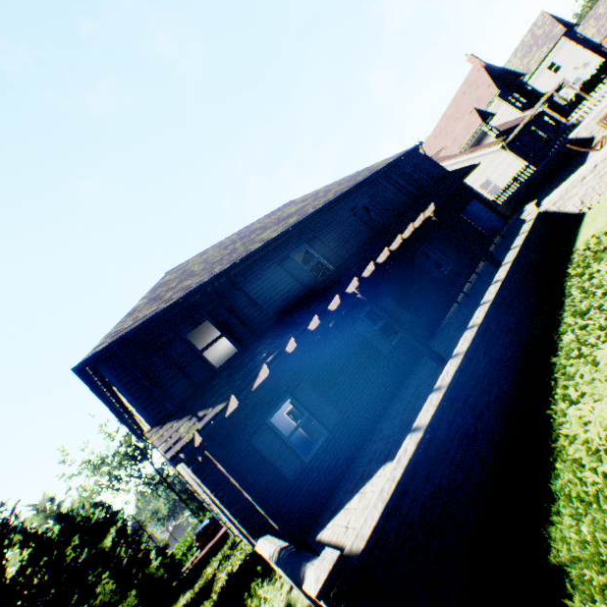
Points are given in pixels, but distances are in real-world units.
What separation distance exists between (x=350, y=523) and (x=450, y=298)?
9033 millimetres

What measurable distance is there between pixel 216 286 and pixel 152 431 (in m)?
4.72

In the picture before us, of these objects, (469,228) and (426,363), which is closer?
(426,363)

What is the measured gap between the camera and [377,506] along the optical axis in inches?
147

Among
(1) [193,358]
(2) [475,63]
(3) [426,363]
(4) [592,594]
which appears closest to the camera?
(4) [592,594]

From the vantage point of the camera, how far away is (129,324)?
9.38 meters

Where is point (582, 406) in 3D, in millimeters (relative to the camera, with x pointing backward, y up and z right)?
(-3908, -1274, 3472)

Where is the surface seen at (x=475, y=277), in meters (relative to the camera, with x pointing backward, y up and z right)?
(-13.41, 1.12, 7.36)

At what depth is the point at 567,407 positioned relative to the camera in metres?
4.06

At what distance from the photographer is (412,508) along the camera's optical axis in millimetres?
3783

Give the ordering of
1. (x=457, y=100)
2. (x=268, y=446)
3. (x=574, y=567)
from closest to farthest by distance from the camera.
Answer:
(x=574, y=567) → (x=268, y=446) → (x=457, y=100)

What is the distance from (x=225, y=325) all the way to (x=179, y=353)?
1.57 metres

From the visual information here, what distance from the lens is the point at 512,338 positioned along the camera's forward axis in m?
5.76

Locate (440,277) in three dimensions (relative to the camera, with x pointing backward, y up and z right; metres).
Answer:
(-13.79, 1.15, 6.01)

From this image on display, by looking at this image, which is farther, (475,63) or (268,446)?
(475,63)

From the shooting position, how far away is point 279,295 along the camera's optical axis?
435 inches

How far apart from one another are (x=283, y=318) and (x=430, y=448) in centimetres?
671

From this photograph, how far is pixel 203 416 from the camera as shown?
24.3 ft

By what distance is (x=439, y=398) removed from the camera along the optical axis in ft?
15.3

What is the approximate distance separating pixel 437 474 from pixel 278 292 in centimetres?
794

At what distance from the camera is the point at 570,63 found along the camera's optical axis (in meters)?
37.6

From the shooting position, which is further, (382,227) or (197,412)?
(382,227)

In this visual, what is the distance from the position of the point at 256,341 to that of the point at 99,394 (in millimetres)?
4929
